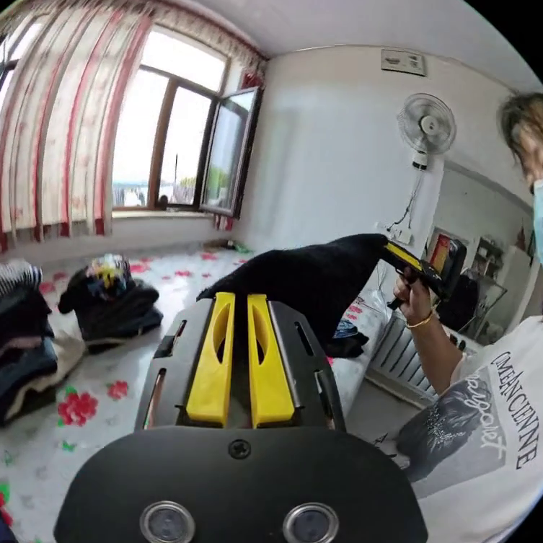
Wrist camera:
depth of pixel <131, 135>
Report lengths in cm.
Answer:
153.8 centimetres
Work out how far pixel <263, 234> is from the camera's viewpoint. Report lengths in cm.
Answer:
244.2 centimetres
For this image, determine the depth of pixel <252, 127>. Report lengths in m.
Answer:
2.009 metres
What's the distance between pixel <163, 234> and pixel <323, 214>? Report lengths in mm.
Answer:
1692 millimetres
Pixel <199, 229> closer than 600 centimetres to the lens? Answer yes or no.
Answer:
yes
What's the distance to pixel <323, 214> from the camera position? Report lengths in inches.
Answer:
78.2 inches
